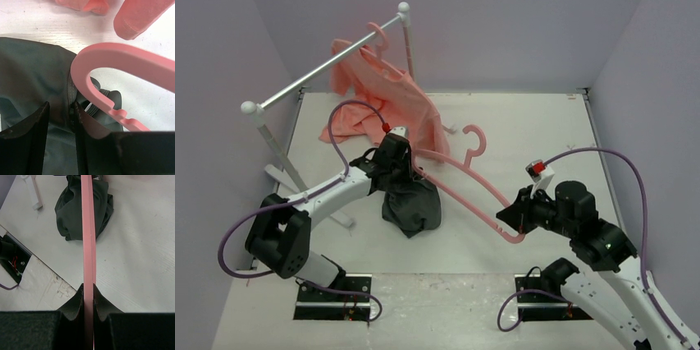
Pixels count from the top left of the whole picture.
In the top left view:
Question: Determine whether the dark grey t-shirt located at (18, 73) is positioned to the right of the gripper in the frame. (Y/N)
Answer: N

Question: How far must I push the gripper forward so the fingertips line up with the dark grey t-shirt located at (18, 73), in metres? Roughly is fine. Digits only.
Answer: 0.04

